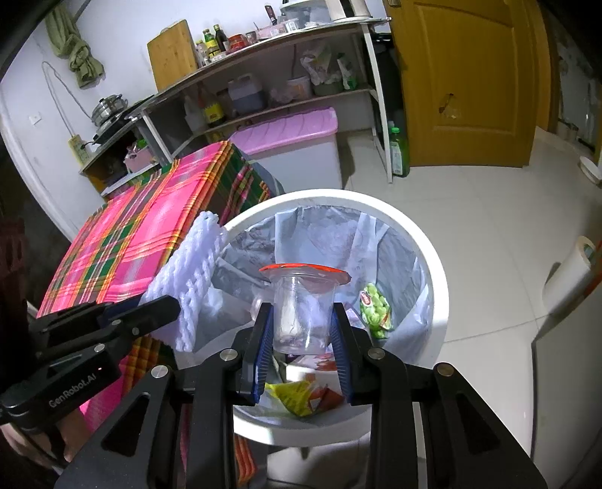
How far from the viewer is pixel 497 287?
0.529 metres

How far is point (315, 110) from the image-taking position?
963 mm

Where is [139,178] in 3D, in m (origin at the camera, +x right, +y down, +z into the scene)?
(-0.954, -0.446, 1.082)

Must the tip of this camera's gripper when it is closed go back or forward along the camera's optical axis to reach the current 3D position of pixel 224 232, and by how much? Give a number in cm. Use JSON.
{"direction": "forward", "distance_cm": 6.0}

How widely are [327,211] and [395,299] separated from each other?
13.2 centimetres

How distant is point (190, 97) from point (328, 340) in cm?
136.7

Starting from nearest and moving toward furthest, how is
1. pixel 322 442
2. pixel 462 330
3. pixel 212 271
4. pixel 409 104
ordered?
1. pixel 322 442
2. pixel 212 271
3. pixel 462 330
4. pixel 409 104

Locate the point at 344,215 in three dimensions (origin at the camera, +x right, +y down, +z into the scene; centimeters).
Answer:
(4.9, -4.1, 25.1)

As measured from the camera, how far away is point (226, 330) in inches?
9.26

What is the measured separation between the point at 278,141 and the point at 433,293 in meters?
0.814

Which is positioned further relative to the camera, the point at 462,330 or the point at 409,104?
the point at 409,104

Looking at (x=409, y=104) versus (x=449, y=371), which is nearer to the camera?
(x=449, y=371)

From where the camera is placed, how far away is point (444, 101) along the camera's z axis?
2.298 feet

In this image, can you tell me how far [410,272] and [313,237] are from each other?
0.124m

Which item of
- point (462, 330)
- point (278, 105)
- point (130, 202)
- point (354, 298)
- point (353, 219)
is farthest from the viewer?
point (278, 105)

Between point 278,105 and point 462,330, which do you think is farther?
point 278,105

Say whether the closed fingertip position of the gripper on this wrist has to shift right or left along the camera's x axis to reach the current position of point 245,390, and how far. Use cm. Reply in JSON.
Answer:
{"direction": "left", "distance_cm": 1.9}

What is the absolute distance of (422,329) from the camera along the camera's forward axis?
15.4cm

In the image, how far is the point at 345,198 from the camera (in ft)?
0.781

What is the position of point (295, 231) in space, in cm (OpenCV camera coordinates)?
(-0.5, -2.6, 27.8)

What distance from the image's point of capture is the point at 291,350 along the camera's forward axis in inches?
4.19

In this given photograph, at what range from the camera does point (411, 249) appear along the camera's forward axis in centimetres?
19.1

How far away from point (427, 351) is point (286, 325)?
0.096 m

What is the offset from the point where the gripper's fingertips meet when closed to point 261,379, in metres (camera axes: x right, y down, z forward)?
(-0.015, 0.009, -0.056)

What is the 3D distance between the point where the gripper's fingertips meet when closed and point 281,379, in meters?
0.099

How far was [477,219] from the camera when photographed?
0.707 m

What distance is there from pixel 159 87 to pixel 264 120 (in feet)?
2.421
